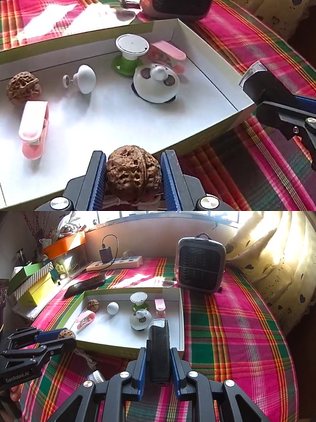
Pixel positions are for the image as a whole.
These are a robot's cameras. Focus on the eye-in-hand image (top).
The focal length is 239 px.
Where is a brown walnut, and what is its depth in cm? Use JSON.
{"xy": [133, 174], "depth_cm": 10.2}
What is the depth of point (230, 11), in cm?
44.6
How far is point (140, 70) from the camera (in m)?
0.233
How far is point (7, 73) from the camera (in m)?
0.215
